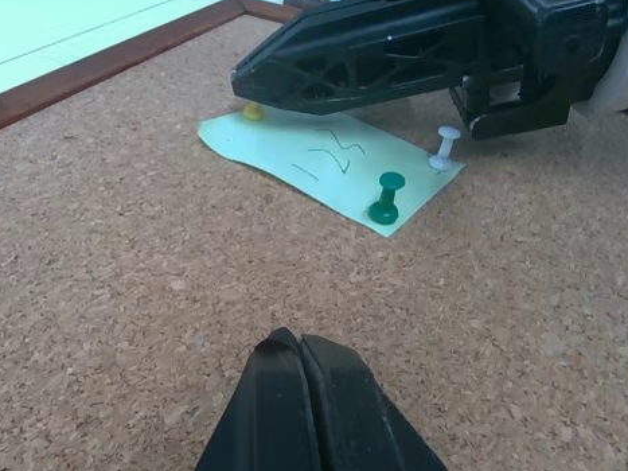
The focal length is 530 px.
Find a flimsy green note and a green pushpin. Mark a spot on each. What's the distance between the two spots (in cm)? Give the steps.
Flimsy green note: at (328, 160), depth ≈ 17.1 cm
Green pushpin: at (386, 199), depth ≈ 14.5 cm
Difference in the image plane ≈ 2.2 cm
Depth difference = 17.1 - 14.5 = 2.6 cm
Distance = √(difference in the image plane² + depth difference²) = √(2.2² + 2.6²) = 3.4 cm
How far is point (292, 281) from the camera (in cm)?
13.1
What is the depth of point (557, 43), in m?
0.135
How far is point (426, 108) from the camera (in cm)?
20.2
